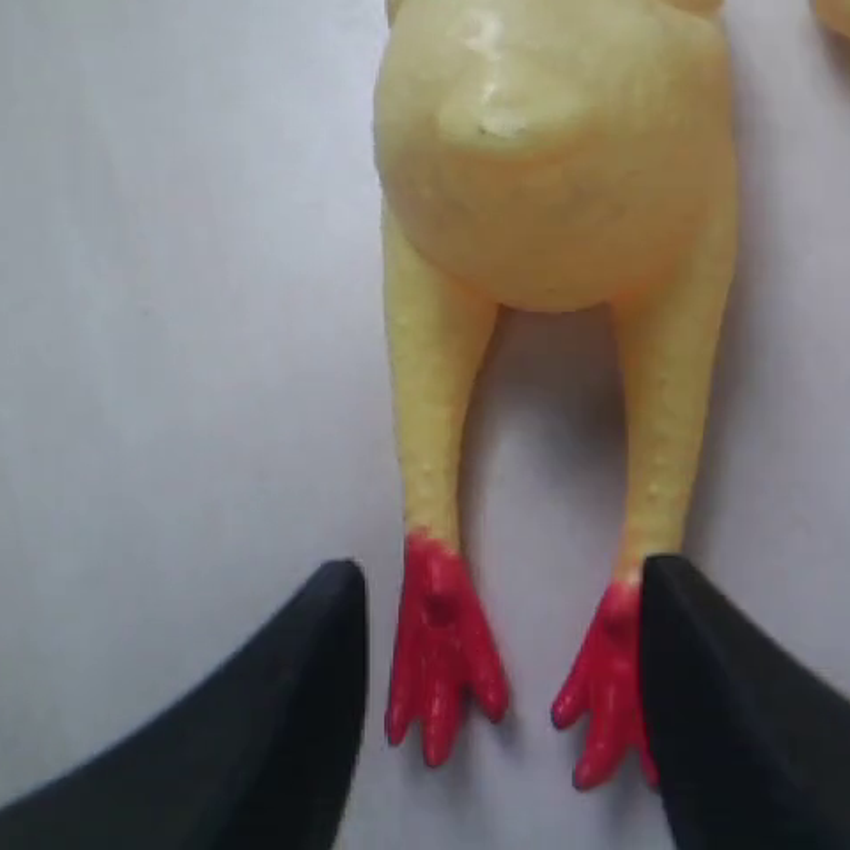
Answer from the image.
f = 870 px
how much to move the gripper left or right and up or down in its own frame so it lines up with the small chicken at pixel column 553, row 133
0.008 m to the right and 0.062 m up
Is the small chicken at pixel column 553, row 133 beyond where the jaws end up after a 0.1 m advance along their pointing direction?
No
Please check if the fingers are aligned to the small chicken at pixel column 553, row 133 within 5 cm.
No
